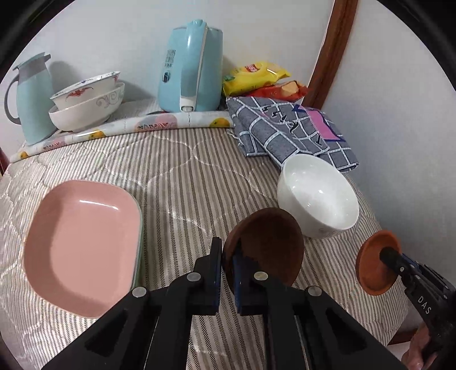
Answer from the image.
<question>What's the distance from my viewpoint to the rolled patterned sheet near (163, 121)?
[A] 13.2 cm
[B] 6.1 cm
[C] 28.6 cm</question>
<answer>[C] 28.6 cm</answer>
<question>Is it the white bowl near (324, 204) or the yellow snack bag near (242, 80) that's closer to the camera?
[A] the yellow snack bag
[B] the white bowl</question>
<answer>[B] the white bowl</answer>
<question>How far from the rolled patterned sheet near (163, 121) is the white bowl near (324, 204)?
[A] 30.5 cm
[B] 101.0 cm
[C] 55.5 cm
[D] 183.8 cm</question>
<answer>[A] 30.5 cm</answer>
